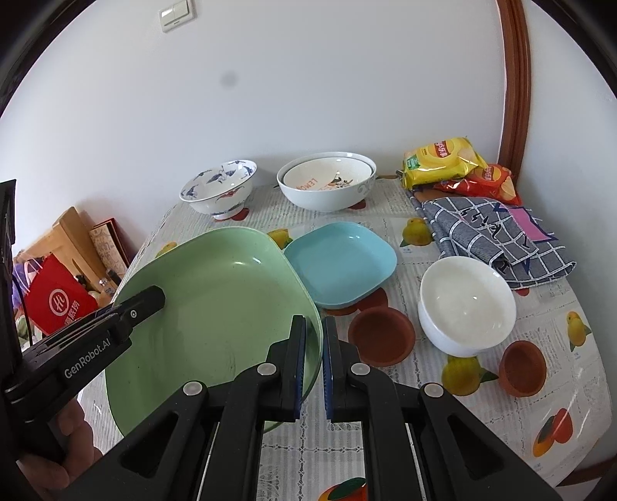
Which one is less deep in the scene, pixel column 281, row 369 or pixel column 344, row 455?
Pixel column 281, row 369
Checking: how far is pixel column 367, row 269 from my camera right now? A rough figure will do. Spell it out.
Three hundred thirty-one millimetres
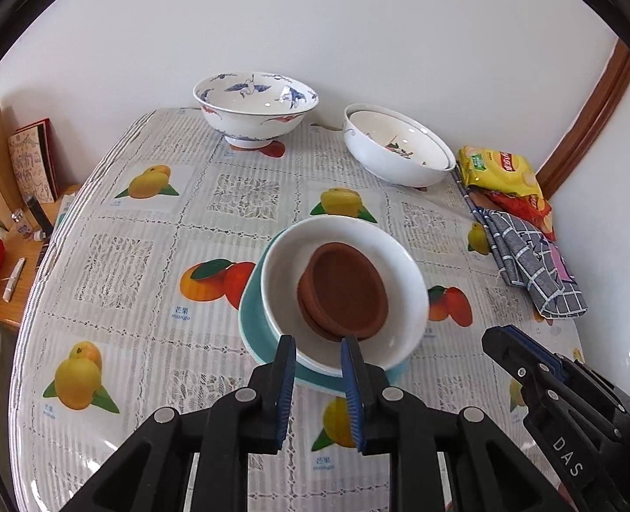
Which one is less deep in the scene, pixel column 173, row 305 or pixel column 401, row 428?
Pixel column 401, row 428
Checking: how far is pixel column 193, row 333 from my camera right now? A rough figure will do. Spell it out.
Two hundred four millimetres
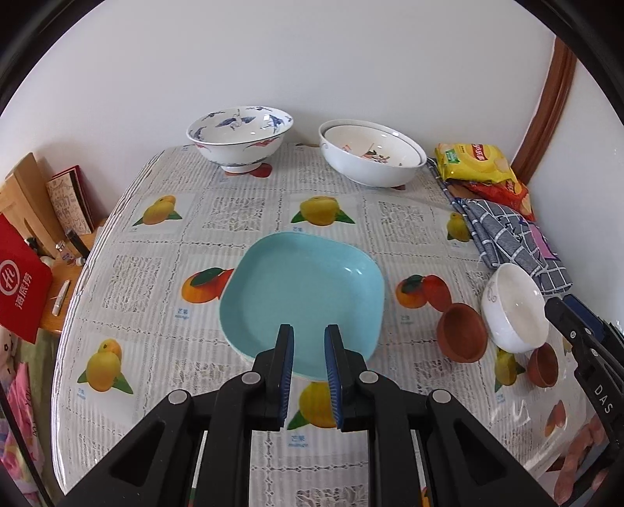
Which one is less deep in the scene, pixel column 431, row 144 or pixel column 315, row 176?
Pixel column 315, row 176
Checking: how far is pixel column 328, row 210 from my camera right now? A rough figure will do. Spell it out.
Three hundred twenty-nine millimetres
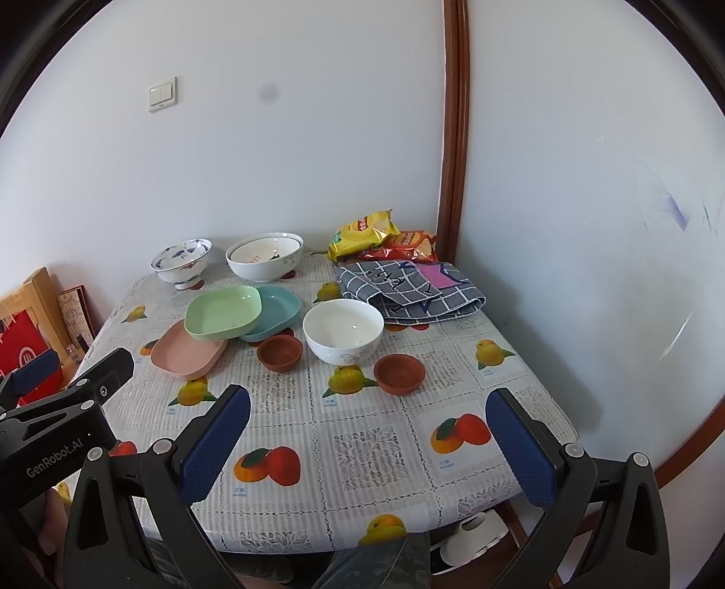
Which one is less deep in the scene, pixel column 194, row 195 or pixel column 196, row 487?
Pixel column 196, row 487
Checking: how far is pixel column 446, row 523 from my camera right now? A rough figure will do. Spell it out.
Two hundred forty-six millimetres
